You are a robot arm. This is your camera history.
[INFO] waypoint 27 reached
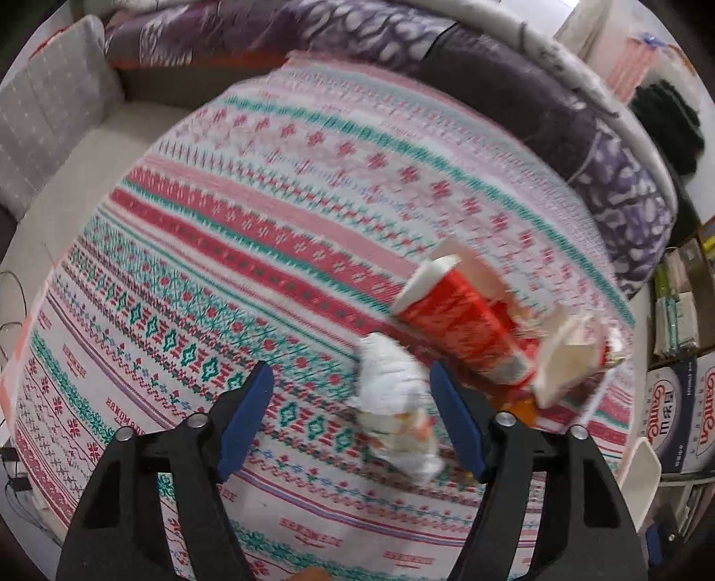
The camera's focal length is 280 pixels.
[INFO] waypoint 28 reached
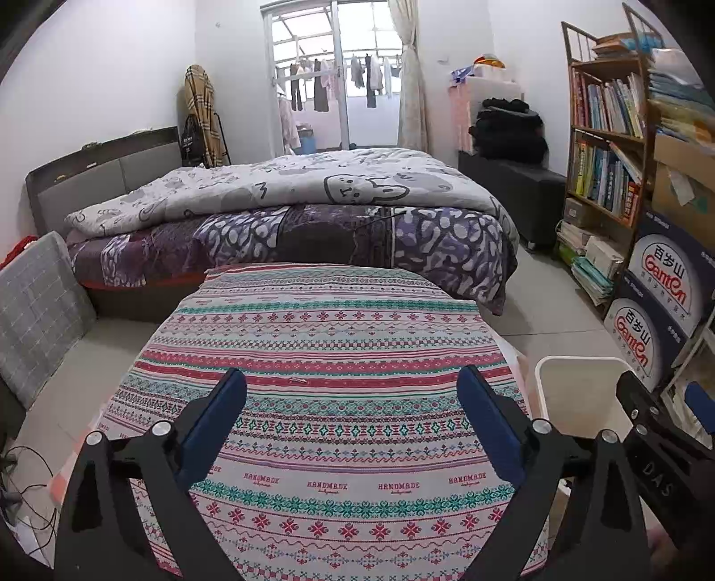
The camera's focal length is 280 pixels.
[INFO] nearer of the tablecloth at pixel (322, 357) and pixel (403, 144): the tablecloth at pixel (322, 357)
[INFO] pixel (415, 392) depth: 31.4 centimeters
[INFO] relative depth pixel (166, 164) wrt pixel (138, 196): 49.5 centimeters
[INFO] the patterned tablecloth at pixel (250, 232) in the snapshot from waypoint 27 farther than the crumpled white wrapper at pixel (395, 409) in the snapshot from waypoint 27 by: 5.0 centimeters
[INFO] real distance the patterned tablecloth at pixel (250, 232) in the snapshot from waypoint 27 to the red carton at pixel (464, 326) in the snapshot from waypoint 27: 14.7 centimeters
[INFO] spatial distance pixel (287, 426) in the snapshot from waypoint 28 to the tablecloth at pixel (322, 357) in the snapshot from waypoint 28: 11.4 centimeters
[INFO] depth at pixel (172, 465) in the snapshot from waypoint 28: 5.4 centimeters
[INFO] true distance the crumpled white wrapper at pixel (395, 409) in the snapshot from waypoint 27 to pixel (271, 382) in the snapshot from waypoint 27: 6.1 centimeters
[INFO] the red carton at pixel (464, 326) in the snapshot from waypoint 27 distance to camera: 13.8 centimeters
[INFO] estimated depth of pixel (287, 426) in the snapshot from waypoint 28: 28.7 centimeters
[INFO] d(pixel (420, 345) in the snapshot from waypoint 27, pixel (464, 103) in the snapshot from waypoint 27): 32.8 centimeters
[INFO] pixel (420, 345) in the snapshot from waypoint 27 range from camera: 16.6 centimeters
